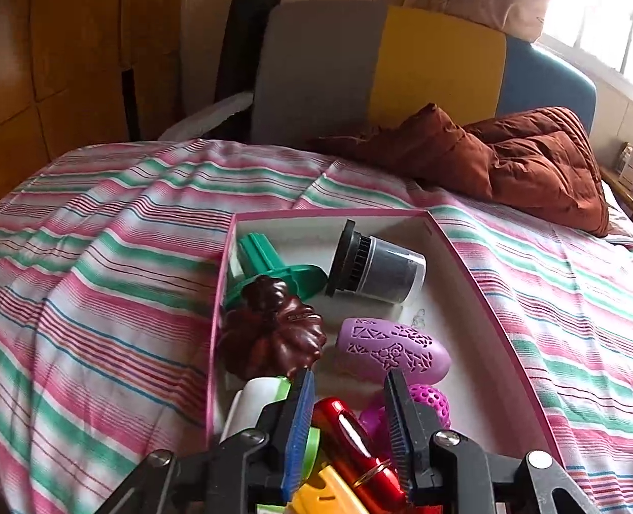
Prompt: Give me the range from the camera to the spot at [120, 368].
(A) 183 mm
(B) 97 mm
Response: (A)

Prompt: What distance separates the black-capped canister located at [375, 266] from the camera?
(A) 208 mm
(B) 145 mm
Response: (A)

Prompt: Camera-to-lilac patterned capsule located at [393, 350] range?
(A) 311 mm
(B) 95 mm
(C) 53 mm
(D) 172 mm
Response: (D)

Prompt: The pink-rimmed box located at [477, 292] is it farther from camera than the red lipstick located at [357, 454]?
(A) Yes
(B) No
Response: (A)

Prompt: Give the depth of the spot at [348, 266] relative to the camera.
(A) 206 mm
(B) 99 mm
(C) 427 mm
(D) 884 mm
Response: (A)

